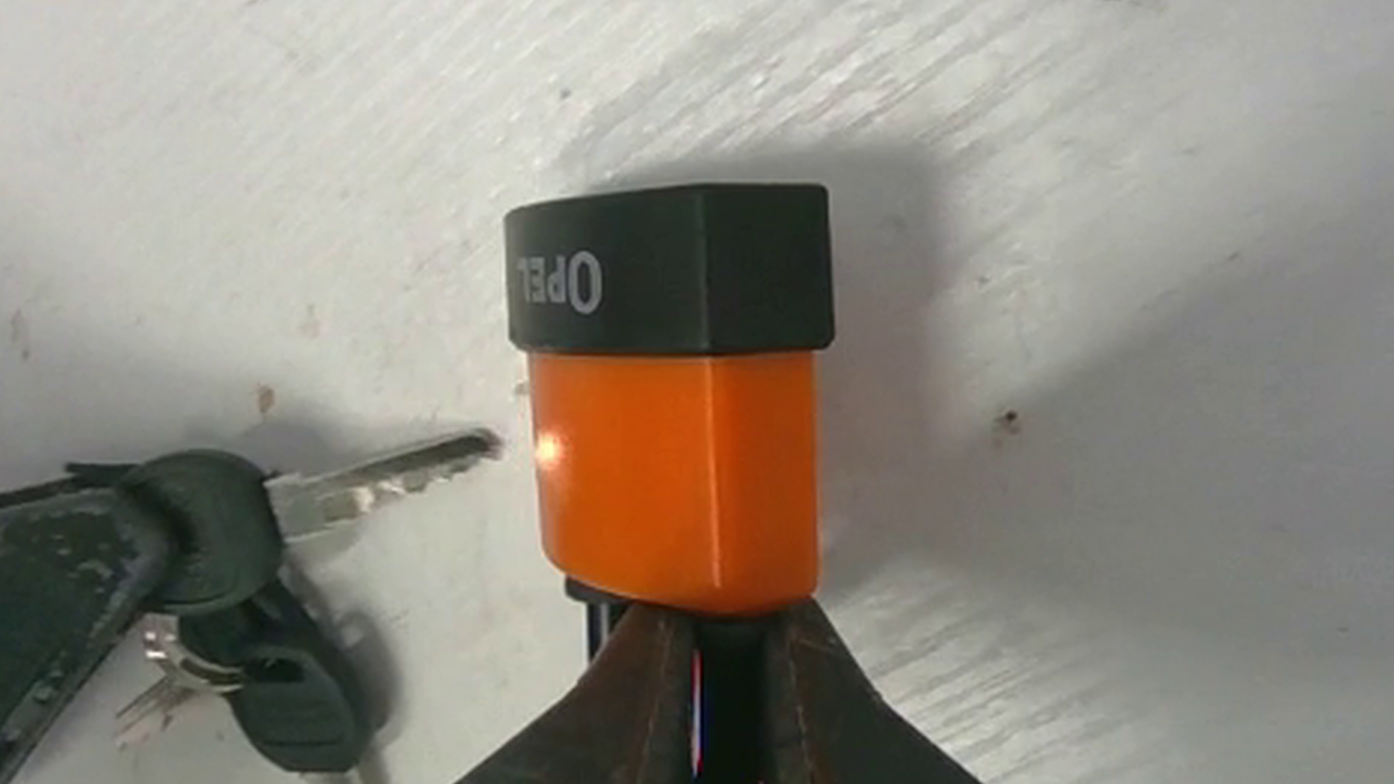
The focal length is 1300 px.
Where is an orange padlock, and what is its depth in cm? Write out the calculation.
Position in the image: (671, 282)
Edge pixels: (666, 190), (681, 609)
Apparent size = √((681 - 666)² + (609 - 190)²) = 419 px
Real size ≈ 4.1 cm
Distance from the camera = focal length × real size / apparent size = 1300 × 4.1 / 419 = 12.7 cm
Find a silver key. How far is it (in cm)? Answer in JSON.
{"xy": [318, 504], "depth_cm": 18.7}
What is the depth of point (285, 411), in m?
0.186
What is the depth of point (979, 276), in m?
0.150
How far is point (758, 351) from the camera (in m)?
0.127
